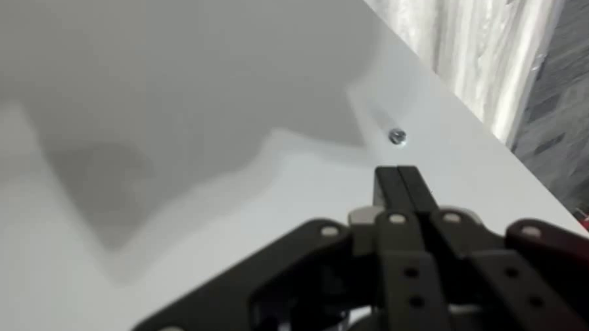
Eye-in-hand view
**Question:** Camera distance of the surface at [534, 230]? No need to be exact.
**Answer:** Estimated at 12 centimetres.

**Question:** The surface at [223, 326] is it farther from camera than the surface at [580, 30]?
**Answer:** No.

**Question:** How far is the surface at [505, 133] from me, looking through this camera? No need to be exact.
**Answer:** 204 centimetres from the camera.

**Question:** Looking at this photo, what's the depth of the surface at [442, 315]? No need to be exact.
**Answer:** Somewhere near 9 centimetres.

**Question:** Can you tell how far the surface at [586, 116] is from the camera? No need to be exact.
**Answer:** Estimated at 233 centimetres.

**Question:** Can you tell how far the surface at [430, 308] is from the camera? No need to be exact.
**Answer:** It's 9 centimetres away.

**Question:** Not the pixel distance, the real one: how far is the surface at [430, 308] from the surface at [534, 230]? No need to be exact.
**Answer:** The distance is about 5 centimetres.

